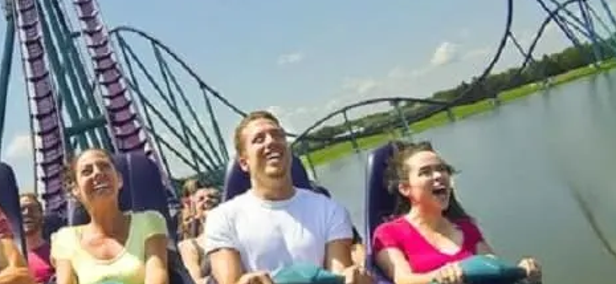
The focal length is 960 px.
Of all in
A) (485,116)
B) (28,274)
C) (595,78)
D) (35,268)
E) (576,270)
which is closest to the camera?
(28,274)

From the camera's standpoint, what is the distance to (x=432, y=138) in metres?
26.0

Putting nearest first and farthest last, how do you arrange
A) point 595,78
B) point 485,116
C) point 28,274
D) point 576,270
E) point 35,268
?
point 28,274
point 35,268
point 576,270
point 485,116
point 595,78

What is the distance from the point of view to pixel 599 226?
6.97 metres

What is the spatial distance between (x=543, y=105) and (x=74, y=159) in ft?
89.1

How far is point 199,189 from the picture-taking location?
4719 mm

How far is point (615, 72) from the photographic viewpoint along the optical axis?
40302 millimetres

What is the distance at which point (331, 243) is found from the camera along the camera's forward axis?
2980 millimetres

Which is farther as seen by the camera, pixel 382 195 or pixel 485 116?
pixel 485 116

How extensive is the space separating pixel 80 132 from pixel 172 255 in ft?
58.0

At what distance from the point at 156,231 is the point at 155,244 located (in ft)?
0.19

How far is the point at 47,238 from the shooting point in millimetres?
4673

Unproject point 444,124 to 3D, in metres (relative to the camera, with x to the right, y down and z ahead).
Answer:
(5.07, -0.66, 36.23)

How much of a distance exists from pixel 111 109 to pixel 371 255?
17.0 metres

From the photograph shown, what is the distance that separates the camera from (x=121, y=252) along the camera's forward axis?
9.94ft

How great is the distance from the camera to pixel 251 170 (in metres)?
3.09

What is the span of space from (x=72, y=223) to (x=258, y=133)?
100cm

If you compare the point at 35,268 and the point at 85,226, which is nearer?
the point at 85,226

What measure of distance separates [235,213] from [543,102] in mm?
29048

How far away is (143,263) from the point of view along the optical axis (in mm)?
2989

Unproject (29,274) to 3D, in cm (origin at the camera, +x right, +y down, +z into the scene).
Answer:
(-86, 41, 295)

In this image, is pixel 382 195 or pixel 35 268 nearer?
pixel 382 195

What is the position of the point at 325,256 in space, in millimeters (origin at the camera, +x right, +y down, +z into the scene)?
(52, 354, 2975)
